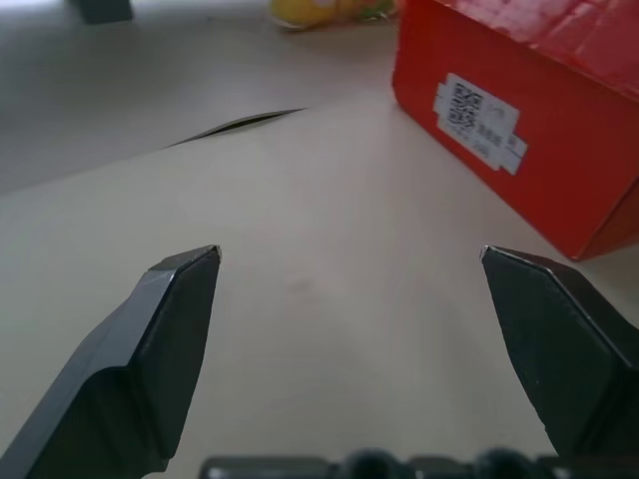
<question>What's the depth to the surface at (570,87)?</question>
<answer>approximately 0.131 m</answer>
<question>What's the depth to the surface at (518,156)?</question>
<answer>approximately 0.163 m</answer>
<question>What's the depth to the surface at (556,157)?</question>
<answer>approximately 0.146 m</answer>
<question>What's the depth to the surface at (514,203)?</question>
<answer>approximately 0.173 m</answer>
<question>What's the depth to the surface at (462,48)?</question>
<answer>approximately 0.170 m</answer>
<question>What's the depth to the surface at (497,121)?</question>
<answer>approximately 0.167 m</answer>
